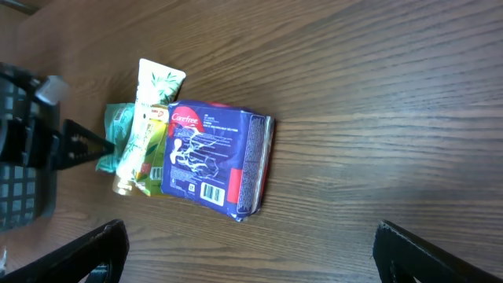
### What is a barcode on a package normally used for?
It is normally scanned to identify the product, for example at a shop checkout.

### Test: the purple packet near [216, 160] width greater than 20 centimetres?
no

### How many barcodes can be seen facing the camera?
There is one barcode facing the camera.

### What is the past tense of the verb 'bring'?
Brought

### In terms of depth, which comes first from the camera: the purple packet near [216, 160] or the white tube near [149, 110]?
the purple packet

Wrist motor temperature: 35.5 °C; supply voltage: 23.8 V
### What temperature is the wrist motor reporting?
The wrist motor is reporting 35.5 °C.

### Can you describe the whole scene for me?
A few packaged items lie close together on a brown wooden surface, towards the left of the view. Dark gripper parts show at the lower corners, and a black object and a dark basket-like item are at the left edge. The right side of the surface is mostly clear.

